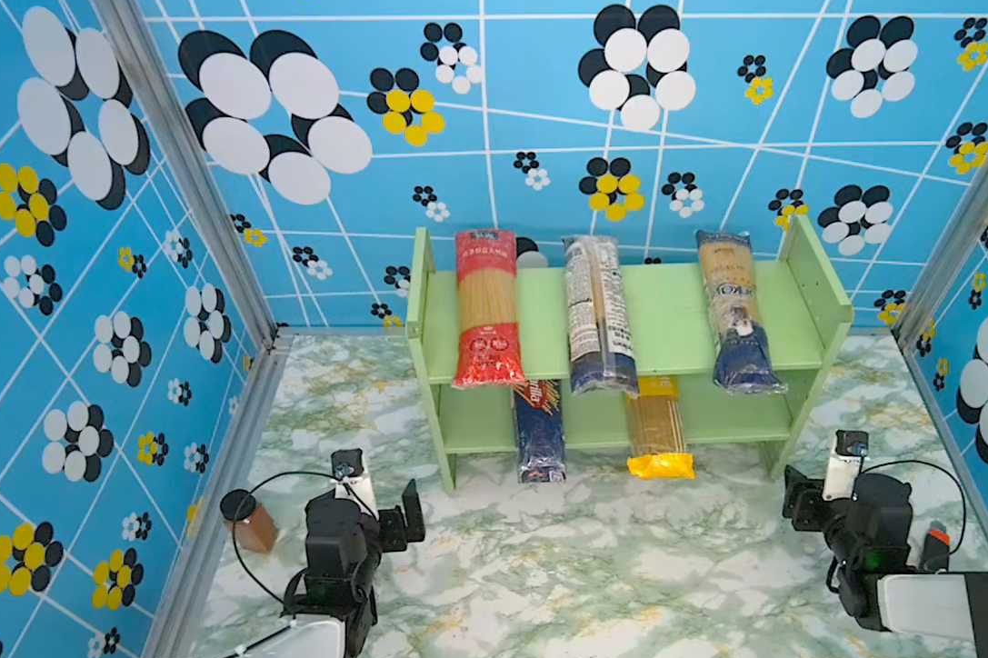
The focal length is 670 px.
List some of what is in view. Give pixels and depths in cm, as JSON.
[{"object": "yellow blue spaghetti bag", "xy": [743, 362], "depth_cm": 76.2}, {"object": "red spaghetti bag", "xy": [488, 343], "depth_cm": 77.9}, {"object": "blue Barilla pasta box", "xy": [540, 433], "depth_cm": 87.5}, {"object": "clear grey spaghetti bag", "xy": [601, 347], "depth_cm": 78.6}]
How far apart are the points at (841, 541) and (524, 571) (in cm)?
41.0
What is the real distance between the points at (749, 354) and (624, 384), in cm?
14.6
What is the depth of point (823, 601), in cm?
90.5
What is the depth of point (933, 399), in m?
1.185
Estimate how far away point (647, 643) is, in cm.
86.9
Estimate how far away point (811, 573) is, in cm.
93.9
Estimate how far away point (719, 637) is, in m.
0.875
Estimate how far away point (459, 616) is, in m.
0.895
